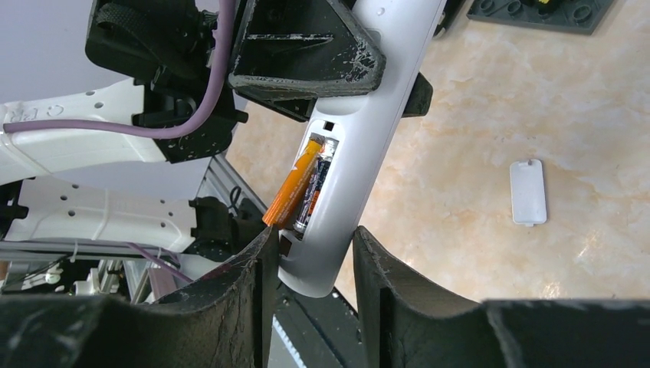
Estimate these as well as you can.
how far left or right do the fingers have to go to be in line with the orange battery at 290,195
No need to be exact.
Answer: left by 0.01 m
